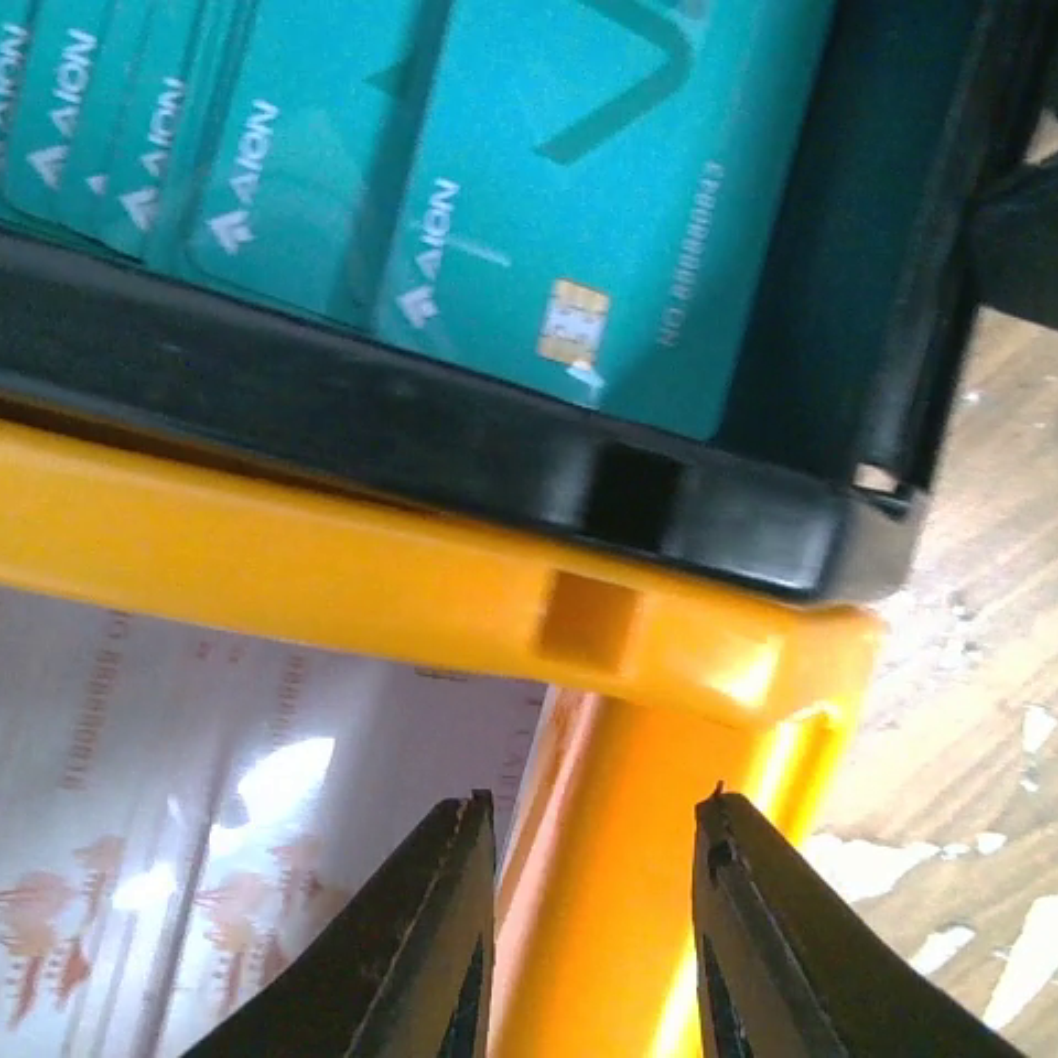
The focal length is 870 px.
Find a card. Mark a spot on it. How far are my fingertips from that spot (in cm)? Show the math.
Where the fingertips would meet: pixel (594, 848), depth ≈ 9.5 cm
Card: pixel (607, 142), depth ≈ 11.6 cm
Ahead = object depth - fingertip depth = 11.6 - 9.5 = 2.1 cm
Right of the fingertips ≈ 0.2 cm
Down from the fingertips ≈ -8.8 cm
Straight-line distance = √(ahead² + right² + down²) = √(2.1² + 0.2² + (-8.8)²) = 9.0 cm
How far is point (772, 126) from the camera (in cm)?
12.6
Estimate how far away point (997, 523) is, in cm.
16.1
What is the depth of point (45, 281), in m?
0.05
